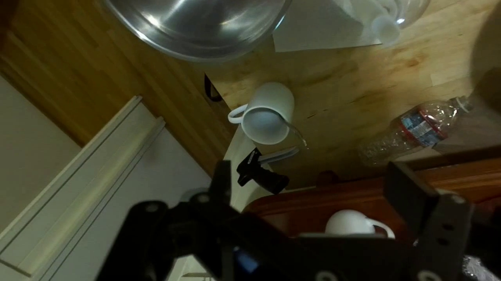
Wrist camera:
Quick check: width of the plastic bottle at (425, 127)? 7.1 cm
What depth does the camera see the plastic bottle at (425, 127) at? 46.2 cm
